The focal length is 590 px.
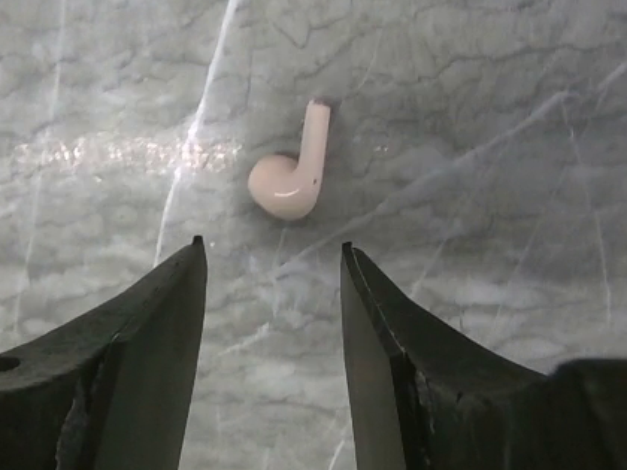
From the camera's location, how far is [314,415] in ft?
0.652

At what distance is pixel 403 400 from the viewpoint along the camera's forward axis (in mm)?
68

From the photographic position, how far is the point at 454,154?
152 mm

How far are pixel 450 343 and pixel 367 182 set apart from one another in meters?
0.077

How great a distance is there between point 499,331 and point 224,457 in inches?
4.17

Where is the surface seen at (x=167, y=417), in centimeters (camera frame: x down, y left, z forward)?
(3.3, 2.7, 11.0)

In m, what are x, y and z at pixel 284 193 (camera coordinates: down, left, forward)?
(-0.011, 0.008, 0.156)

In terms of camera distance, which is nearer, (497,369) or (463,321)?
(497,369)

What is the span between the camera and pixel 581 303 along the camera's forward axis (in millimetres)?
169

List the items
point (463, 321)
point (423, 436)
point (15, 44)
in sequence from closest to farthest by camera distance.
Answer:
point (423, 436) < point (15, 44) < point (463, 321)

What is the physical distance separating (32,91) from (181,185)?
1.92 inches

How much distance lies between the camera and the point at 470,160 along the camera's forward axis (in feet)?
0.501

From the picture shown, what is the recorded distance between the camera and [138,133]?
0.522 feet

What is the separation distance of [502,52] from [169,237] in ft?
0.343

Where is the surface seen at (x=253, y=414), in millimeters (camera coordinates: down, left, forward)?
(60, 20, 201)

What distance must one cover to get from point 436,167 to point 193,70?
0.225 feet

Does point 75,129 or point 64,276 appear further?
point 64,276

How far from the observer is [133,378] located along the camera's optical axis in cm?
8.7

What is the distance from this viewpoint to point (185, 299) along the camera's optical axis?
12.5cm

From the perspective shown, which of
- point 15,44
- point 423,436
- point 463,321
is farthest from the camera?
point 463,321

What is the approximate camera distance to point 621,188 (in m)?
0.152

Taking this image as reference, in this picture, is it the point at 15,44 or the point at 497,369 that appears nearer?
the point at 497,369
